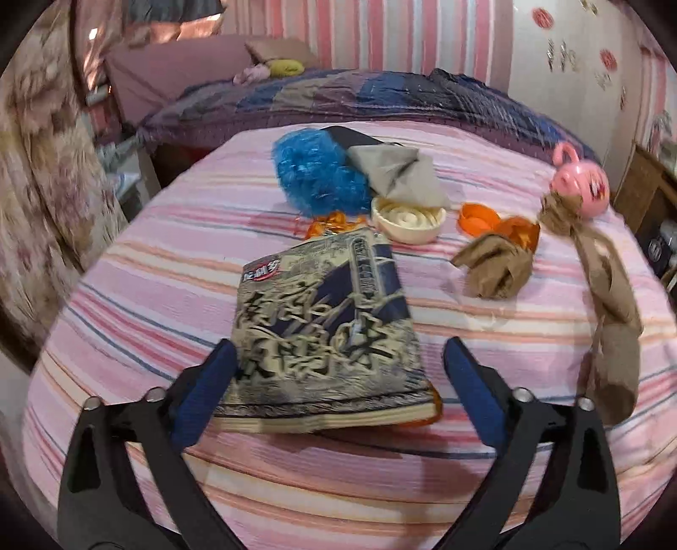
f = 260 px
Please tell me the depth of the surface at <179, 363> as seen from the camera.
About 12.6 centimeters from the camera.

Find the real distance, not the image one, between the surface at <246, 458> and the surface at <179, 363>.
It comes to 6.9 centimeters.

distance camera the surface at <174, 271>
Somewhere near 17.7 centimeters.

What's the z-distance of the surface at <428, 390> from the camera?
The camera is 8.8 centimeters from the surface at <428, 390>.

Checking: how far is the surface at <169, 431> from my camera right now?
The camera is 5.2 centimeters from the surface at <169, 431>.

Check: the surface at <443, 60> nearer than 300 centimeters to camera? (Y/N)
Y

